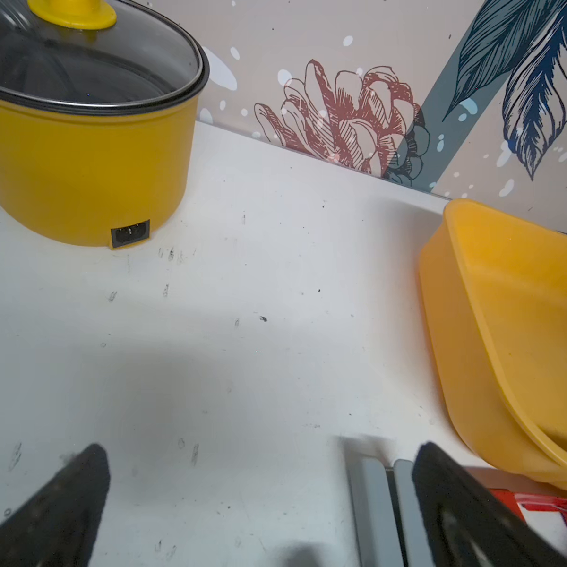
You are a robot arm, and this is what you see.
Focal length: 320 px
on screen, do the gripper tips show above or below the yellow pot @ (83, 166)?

Below.

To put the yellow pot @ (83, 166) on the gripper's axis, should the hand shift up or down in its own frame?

Up.

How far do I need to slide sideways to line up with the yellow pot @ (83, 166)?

11.0 centimetres left.

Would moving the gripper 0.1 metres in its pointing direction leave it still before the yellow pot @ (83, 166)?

Yes.

